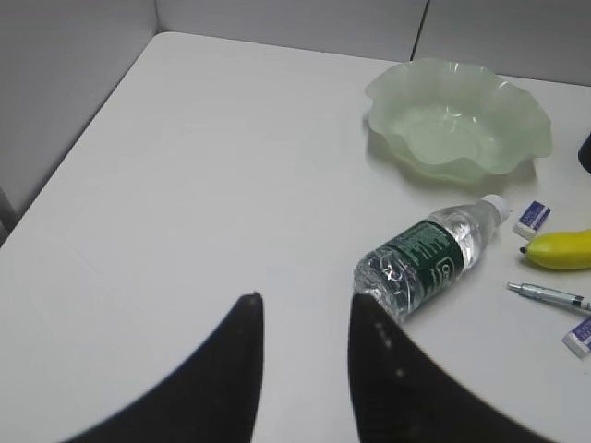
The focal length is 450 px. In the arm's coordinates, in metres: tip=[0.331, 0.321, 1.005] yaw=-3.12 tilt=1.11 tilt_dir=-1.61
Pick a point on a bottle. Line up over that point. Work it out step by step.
Bottle: pixel (428, 257)
Going straight down, the gripper lands: below the picture
Error right in the picture ≈ 0.123 m
Error up in the picture ≈ 0.155 m
Picture right, in the arm's axes = (cos(yaw), sin(yaw)) = (cos(-3.12), sin(-3.12)) = (-1.000, -0.022)
Picture up, in the arm's axes = (-sin(yaw), cos(yaw)) = (0.022, -1.000)
Move = error right * picture right + error up * picture up = 0.123 * (-1.000, -0.022) + 0.155 * (0.022, -1.000) = (-0.120, -0.158) m
New position = tip + move = (0.331, 0.321) + (-0.120, -0.158) = (0.211, 0.163) m
Distance to move = sqrt((-0.120)^2 + (-0.158)^2) = 0.198 m
Lined up before the move (within 0.02 m)? 0.198 >= 0.02, so no
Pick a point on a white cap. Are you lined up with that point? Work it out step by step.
White cap: pixel (497, 200)
Going straight down, the gripper lands: below the picture
Error right in the picture ≈ 0.206 m
Error up in the picture ≈ 0.233 m
Picture right, in the arm's axes = (cos(yaw), sin(yaw)) = (cos(-3.12), sin(-3.12)) = (-1.000, -0.022)
Picture up, in the arm's axes = (-sin(yaw), cos(yaw)) = (0.022, -1.000)
Move = error right * picture right + error up * picture up = 0.206 * (-1.000, -0.022) + 0.233 * (0.022, -1.000) = (-0.201, -0.238) m
New position = tip + move = (0.331, 0.321) + (-0.201, -0.238) = (0.130, 0.083) m
Distance to move = sqrt((-0.201)^2 + (-0.238)^2) = 0.312 m
Lined up (within 0.02 m)? 0.312 >= 0.02, so no
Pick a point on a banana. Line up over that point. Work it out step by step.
Banana: pixel (555, 249)
Going straight down, the gripper lands: below the picture
Error right in the picture ≈ 0.263 m
Error up in the picture ≈ 0.198 m
Picture right, in the arm's axes = (cos(yaw), sin(yaw)) = (cos(-3.12), sin(-3.12)) = (-1.000, -0.022)
Picture up, in the arm's axes = (-sin(yaw), cos(yaw)) = (0.022, -1.000)
Move = error right * picture right + error up * picture up = 0.263 * (-1.000, -0.022) + 0.198 * (0.022, -1.000) = (-0.259, -0.204) m
New position = tip + move = (0.331, 0.321) + (-0.259, -0.204) = (0.072, 0.117) m
Distance to move = sqrt((-0.259)^2 + (-0.204)^2) = 0.330 m
Lined up before the move (within 0.02 m)? 0.330 >= 0.02, so no
